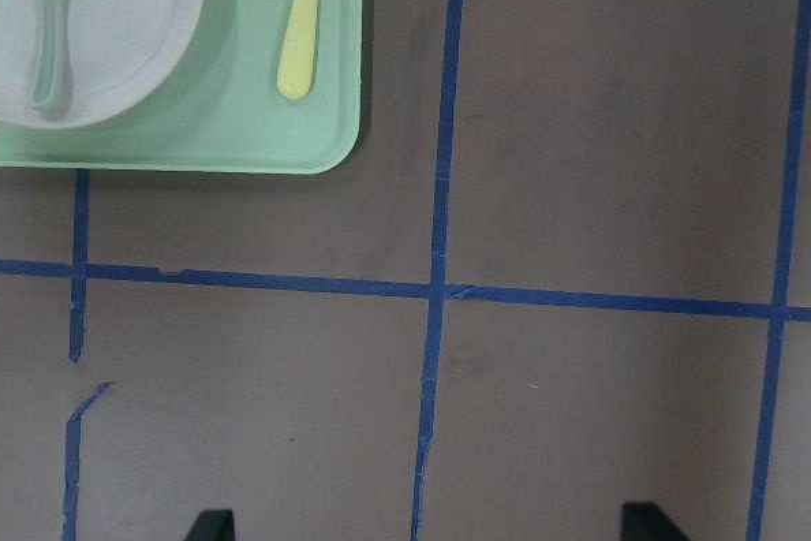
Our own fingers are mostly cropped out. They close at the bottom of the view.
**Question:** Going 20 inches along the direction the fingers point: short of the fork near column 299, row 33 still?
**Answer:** Nope.

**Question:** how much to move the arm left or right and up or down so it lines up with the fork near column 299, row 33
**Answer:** Left by 2.6 inches, then up by 7.9 inches.

